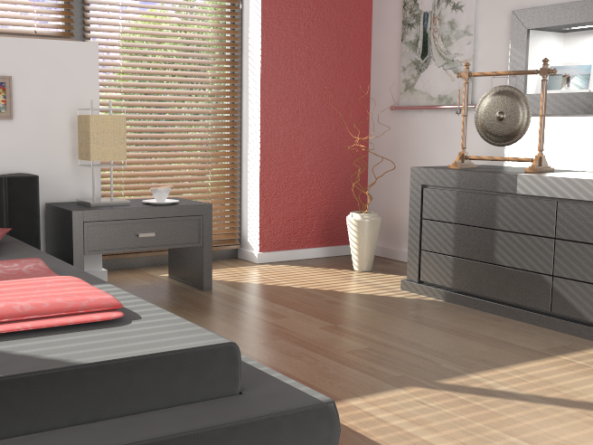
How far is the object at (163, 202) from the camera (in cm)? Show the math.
Endpoints: (142, 202), (179, 201)
Physical span ≈ 18.0 cm
Apparent span = √((179 - 142)² + (202 - 201)²) = 37 px
Focal length ≈ 800 px
Distance from the camera = focal length · physical span / apparent span = 800 · 18.0 / 37 = 389.2 cm
